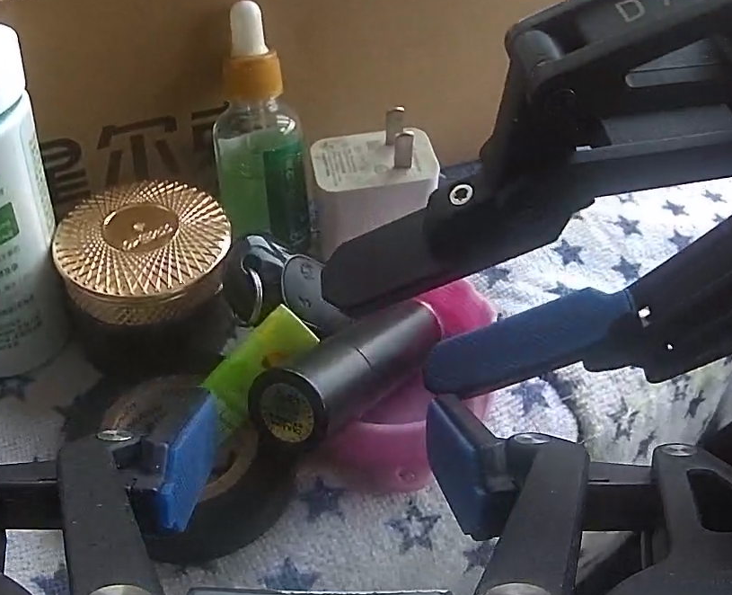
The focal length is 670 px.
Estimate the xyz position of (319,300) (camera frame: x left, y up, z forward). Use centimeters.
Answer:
(1.2, -0.1, 17.2)

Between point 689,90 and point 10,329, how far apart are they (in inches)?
7.00

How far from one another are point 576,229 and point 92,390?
0.188 m

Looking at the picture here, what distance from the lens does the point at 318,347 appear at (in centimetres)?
15.6

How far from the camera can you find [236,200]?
214 mm

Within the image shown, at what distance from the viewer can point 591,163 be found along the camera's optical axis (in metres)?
0.110

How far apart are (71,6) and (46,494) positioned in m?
0.145

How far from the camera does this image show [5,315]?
6.70 inches

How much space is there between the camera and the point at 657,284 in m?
0.167

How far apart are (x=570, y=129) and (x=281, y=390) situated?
8.2 cm

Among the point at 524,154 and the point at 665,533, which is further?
the point at 524,154

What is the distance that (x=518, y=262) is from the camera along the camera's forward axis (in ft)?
0.787

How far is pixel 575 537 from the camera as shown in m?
0.077

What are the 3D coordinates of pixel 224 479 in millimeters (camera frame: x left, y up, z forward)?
(33, -44, 156)

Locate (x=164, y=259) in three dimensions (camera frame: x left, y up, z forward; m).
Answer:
(0.053, 0.010, 0.175)

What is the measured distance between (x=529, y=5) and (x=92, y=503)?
24.9cm

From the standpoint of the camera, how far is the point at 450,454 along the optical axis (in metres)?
0.113

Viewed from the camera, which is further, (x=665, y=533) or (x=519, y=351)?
(x=519, y=351)

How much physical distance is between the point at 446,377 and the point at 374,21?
13.3 centimetres

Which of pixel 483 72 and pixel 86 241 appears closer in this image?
pixel 86 241

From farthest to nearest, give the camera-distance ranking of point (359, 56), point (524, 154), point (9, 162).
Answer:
point (359, 56), point (9, 162), point (524, 154)

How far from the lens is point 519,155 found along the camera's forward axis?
11.4cm

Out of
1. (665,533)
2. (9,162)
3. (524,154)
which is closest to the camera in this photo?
(665,533)
